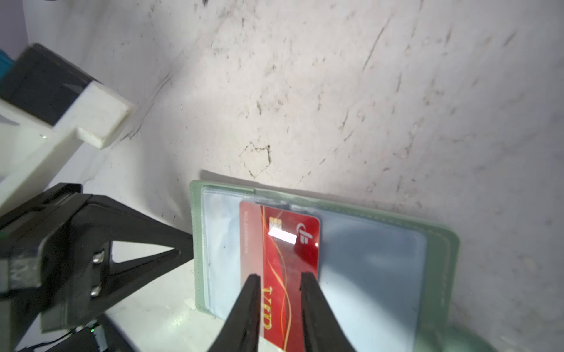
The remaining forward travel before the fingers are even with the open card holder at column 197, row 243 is 5.7cm.
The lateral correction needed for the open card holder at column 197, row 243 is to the left.
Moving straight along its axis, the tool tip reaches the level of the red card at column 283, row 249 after 2.8cm.
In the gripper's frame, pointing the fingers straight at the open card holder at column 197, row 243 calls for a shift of 6.7cm left and 3.3cm down.
